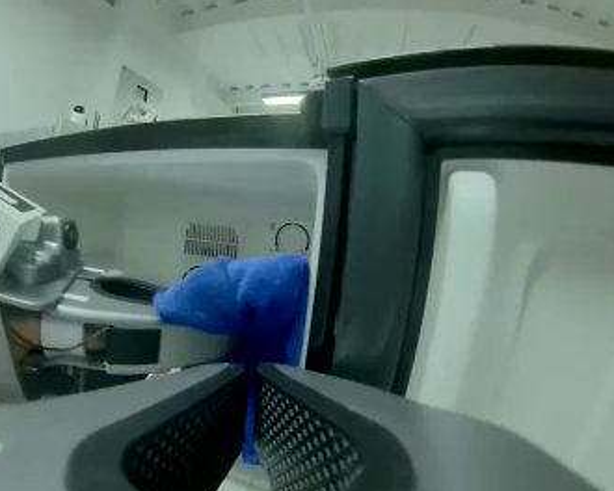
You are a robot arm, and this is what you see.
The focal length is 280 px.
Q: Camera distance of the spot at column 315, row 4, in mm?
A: About 1738 millimetres.
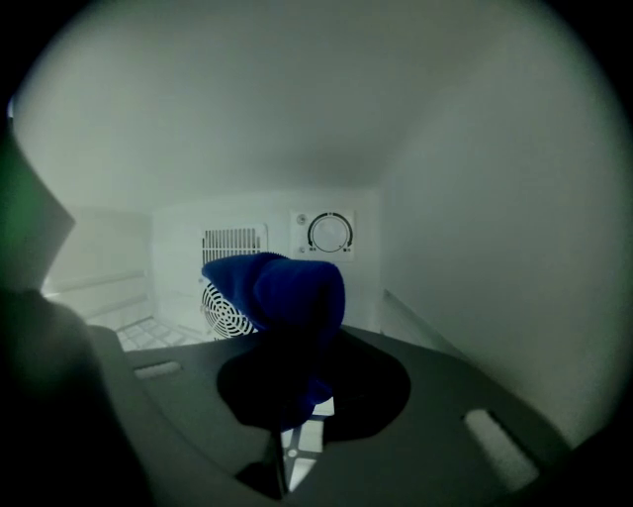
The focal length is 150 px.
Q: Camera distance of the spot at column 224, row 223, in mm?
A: About 157 millimetres.
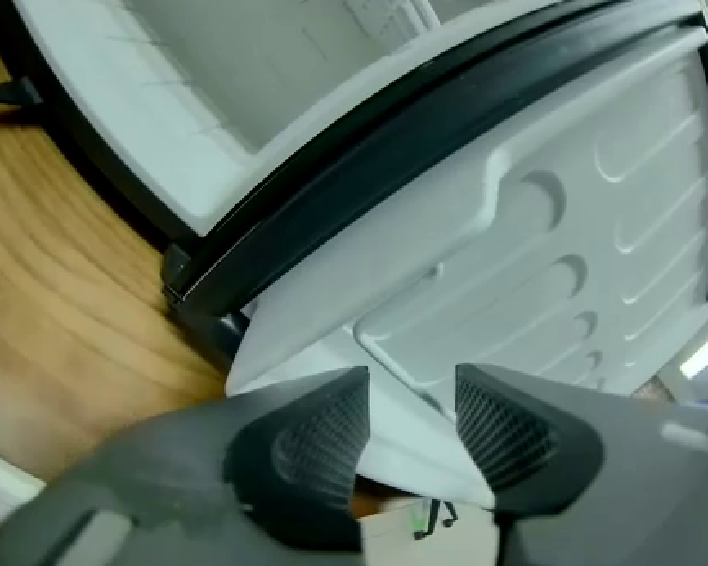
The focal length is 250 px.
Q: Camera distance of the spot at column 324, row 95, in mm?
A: About 269 millimetres.
